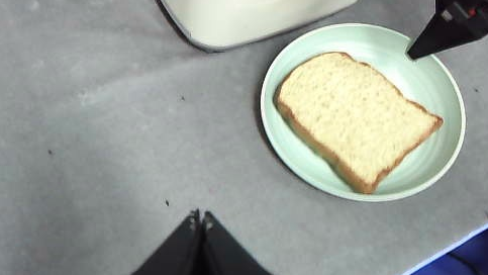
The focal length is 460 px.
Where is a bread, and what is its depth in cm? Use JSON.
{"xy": [335, 100], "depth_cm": 48.6}
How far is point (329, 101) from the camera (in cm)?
48.4
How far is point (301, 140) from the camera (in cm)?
47.2
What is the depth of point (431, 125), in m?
0.465
